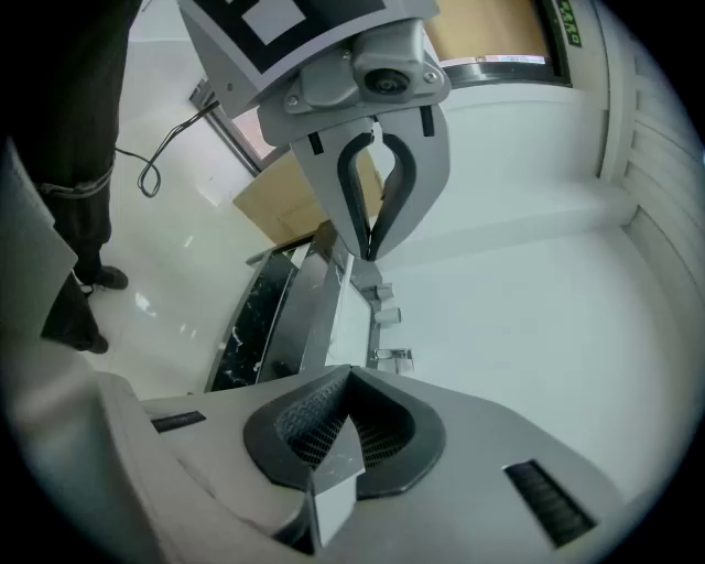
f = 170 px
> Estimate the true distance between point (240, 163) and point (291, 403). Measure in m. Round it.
2.98 m
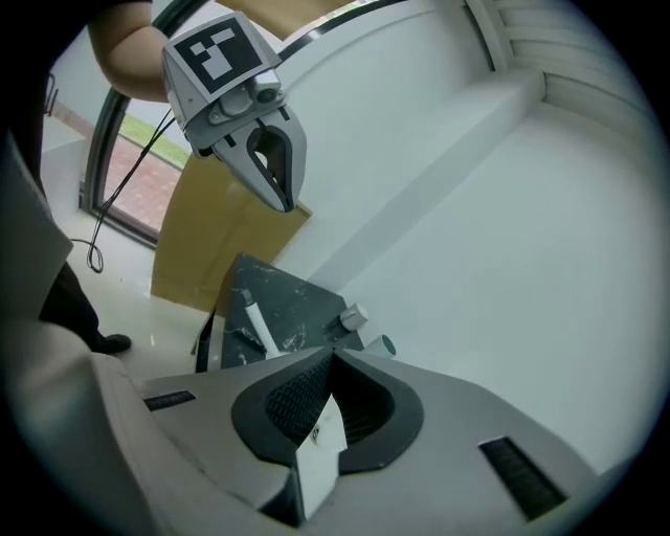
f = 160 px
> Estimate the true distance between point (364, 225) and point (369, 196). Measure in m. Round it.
0.17 m
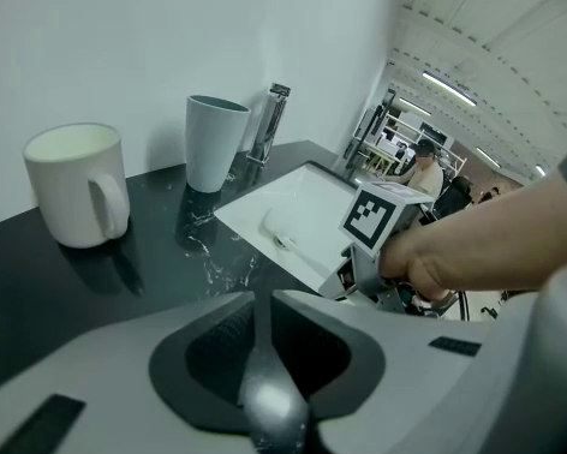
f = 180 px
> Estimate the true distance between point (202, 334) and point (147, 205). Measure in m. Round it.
0.22 m
